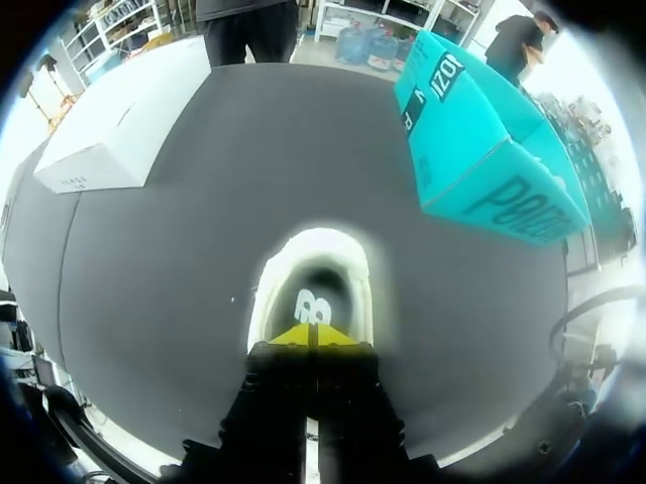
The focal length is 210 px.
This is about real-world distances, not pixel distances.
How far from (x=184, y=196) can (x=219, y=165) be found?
0.06 meters

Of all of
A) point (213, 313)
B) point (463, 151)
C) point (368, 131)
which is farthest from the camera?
point (368, 131)

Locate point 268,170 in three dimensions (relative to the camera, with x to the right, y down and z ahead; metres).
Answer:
(-0.057, -0.088, 0.241)

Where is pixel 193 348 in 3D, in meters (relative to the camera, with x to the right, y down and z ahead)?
(-0.132, 0.112, 0.181)

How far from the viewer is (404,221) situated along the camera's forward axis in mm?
242

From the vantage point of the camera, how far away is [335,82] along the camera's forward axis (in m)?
0.30

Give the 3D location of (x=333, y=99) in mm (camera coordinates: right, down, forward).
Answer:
(28, -237, 289)

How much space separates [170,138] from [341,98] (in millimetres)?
284

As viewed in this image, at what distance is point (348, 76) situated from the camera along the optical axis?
31.6 cm

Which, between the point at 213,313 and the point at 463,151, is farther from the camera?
the point at 213,313

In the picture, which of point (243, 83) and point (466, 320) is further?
point (243, 83)

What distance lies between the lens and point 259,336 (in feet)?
0.39

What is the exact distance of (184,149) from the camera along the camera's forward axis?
240mm

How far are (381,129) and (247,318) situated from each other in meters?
0.31

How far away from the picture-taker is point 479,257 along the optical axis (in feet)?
0.80

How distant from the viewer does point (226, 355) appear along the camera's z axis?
0.605 ft

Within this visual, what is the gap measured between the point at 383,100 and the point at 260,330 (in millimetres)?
392

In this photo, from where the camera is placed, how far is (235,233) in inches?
8.58

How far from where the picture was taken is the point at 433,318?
0.21 m

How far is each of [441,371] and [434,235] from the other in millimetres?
177

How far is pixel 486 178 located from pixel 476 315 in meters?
0.18

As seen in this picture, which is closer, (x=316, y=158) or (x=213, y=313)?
(x=213, y=313)

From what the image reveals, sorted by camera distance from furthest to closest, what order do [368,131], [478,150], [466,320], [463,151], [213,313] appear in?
1. [368,131]
2. [466,320]
3. [213,313]
4. [463,151]
5. [478,150]
